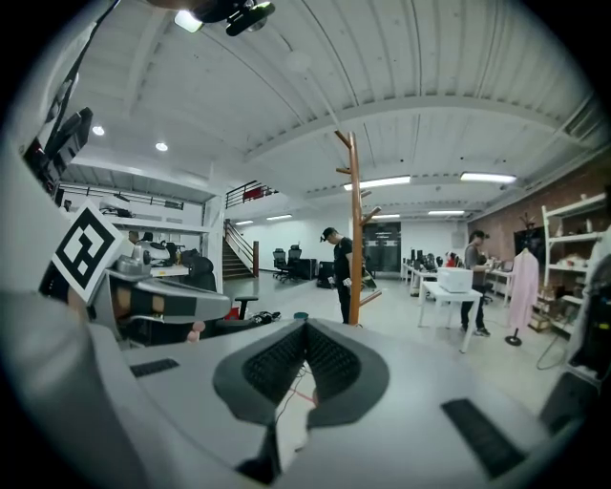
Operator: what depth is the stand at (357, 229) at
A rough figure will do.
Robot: The stand at (357, 229) appears at a camera distance of 0.5 m.
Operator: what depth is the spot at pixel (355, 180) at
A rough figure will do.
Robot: The spot at pixel (355, 180) appears at a camera distance of 0.5 m.
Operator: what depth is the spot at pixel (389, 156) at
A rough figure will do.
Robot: The spot at pixel (389, 156) appears at a camera distance of 2.0 m.
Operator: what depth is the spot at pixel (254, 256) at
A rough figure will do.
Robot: The spot at pixel (254, 256) appears at a camera distance of 4.6 m.
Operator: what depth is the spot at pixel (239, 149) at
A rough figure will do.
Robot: The spot at pixel (239, 149) appears at a camera distance of 1.9 m.
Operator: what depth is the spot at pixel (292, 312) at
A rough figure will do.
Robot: The spot at pixel (292, 312) appears at a camera distance of 2.6 m.
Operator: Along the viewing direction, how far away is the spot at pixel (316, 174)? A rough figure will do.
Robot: Seen from the camera, the spot at pixel (316, 174) lies at a depth of 2.8 m.
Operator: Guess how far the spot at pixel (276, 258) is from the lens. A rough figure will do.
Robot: The picture puts the spot at pixel (276, 258) at a depth of 4.9 m.
